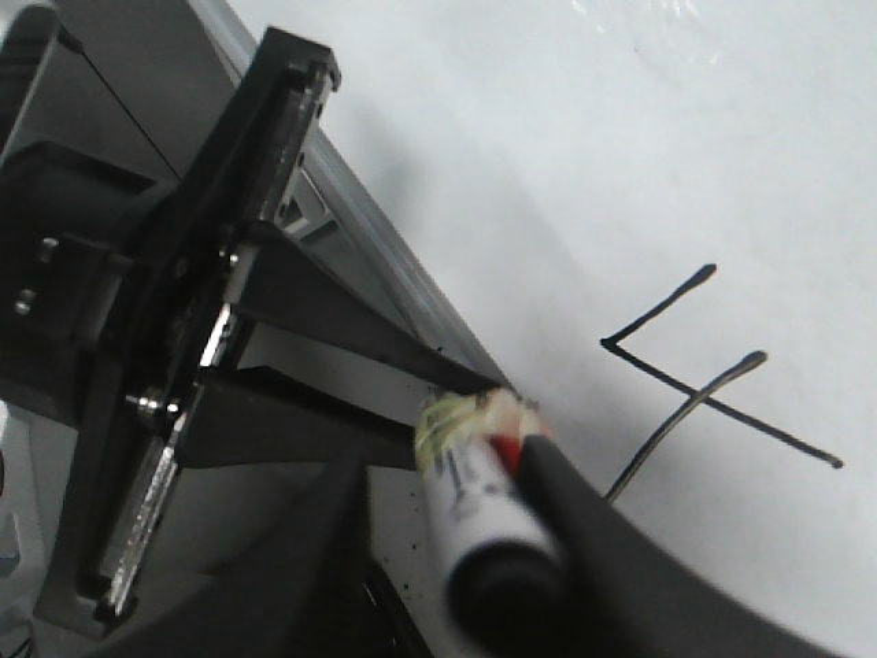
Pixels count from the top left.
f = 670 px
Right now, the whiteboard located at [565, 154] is 146 mm from the gripper tips.
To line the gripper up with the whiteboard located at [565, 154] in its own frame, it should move 42 mm to the right and 42 mm up.
